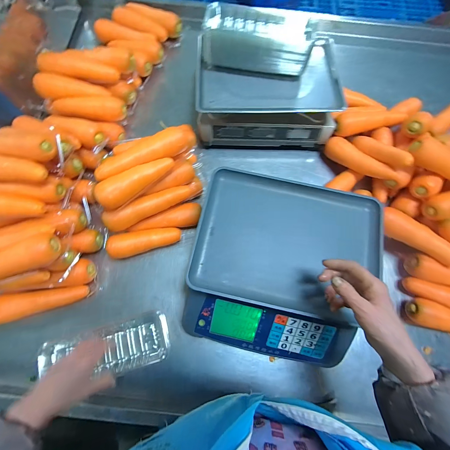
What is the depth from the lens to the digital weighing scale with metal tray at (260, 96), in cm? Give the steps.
Edge pixels: (194, 103), (345, 103)
Real size parallel to the image plane ~ 39.3 cm
Apparent size = 345 - 194 = 151 px
Focal length ~ 230 px
Depth = focal length * real size / apparent size = 230 * 39.3 / 151 = 59.9 cm
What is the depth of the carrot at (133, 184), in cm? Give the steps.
Edge pixels: (94, 198), (174, 163)
Real size parallel to the image plane ~ 17.1 cm
Apparent size = sqrt((174 - 94)**2 + (198 - 163)**2) = 87 px
Depth = focal length * real size / apparent size = 230 * 17.1 / 87 = 45.2 cm
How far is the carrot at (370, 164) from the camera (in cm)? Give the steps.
Edge pixels: (323, 148), (408, 175)
Real size parallel to the image plane ~ 21.6 cm
Apparent size = sqrt((408 - 323)**2 + (175 - 148)**2) = 89 px
Depth = focal length * real size / apparent size = 230 * 21.6 / 89 = 55.8 cm
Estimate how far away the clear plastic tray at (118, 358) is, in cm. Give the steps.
Edge pixels: (37, 372), (168, 333)
Real size parallel to the image plane ~ 27.5 cm
Apparent size = sqrt((168 - 37)**2 + (372 - 333)**2) = 137 px
Depth = focal length * real size / apparent size = 230 * 27.5 / 137 = 46.2 cm
